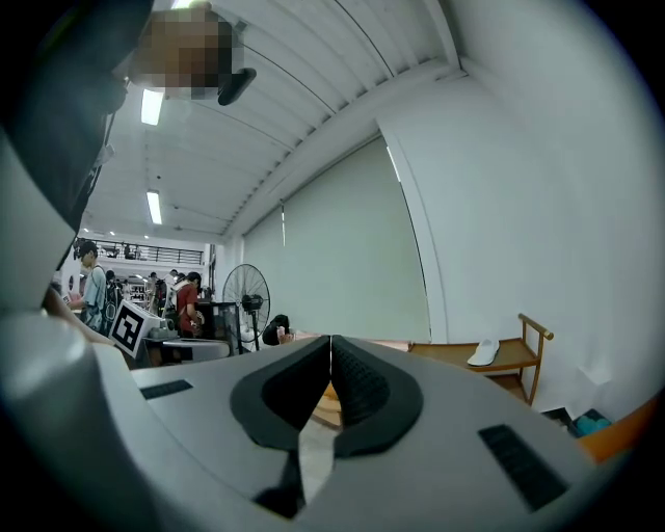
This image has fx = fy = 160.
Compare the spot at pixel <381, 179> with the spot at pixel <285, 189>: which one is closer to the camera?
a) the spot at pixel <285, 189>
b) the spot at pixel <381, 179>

b

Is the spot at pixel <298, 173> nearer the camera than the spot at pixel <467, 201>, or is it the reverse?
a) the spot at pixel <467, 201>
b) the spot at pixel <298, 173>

a

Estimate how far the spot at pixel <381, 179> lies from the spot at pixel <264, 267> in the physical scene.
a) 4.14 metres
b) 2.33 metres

b

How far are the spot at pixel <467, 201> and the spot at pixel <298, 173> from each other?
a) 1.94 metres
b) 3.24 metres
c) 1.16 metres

a

